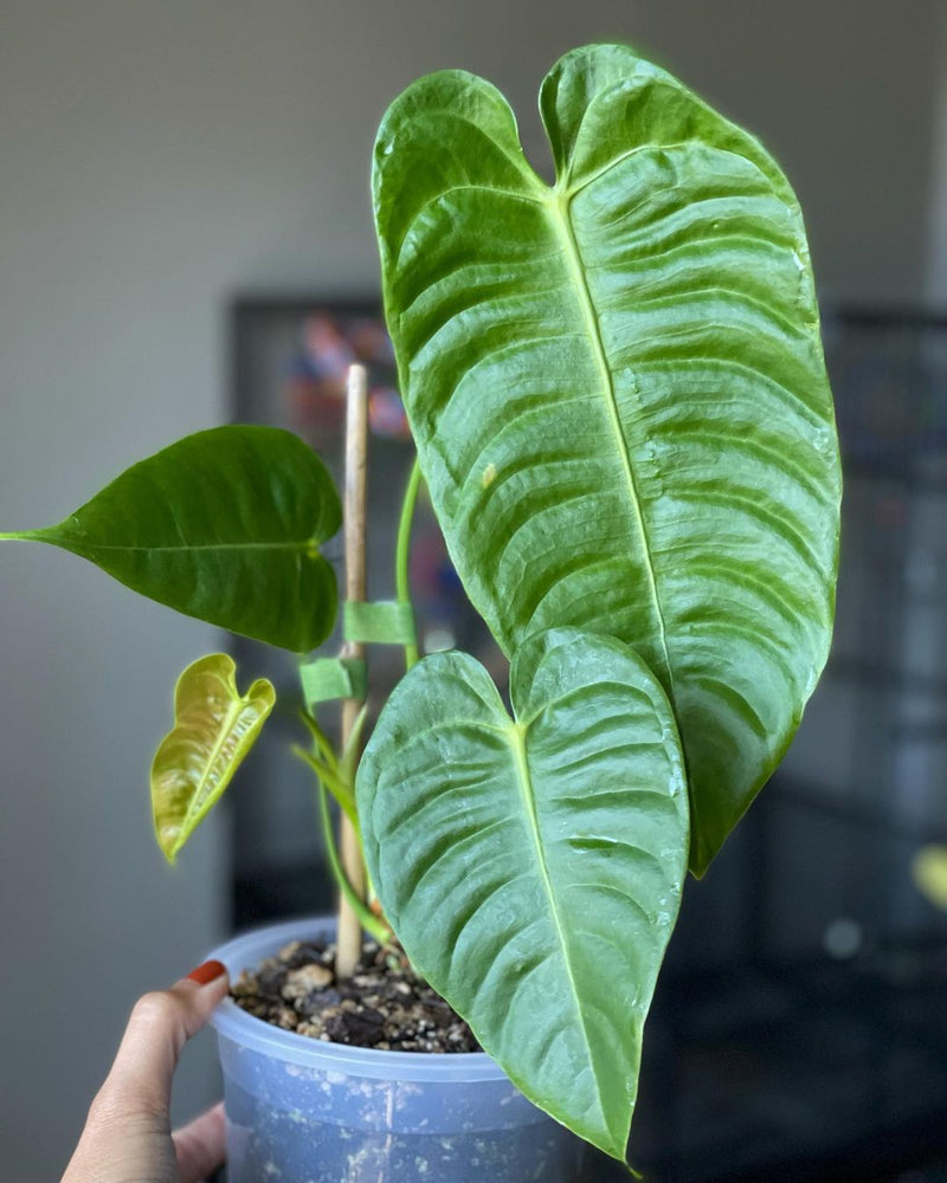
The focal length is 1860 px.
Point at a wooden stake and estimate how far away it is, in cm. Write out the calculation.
Pixel: (354, 650)
Endpoints: (349, 976), (359, 366)
Size in pixels = √((359 − 349)² + (976 − 366)²) = 610 px
Real size ≈ 20.5 cm
Depth = focal length × real size ÷ size in pixels = 1860 × 20.5 ÷ 610 = 62.5 cm
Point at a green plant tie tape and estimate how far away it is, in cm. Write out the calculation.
Pixel: (379, 622)
Endpoints: (342, 620), (413, 625)
Size in pixels = √((413 − 342)² + (625 − 620)²) = 71 px
Real size ≈ 2.3 cm
Depth = focal length × real size ÷ size in pixels = 1860 × 2.3 ÷ 71 = 60.3 cm
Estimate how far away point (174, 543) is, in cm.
54.5
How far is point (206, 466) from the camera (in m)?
0.561
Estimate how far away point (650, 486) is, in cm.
53.1
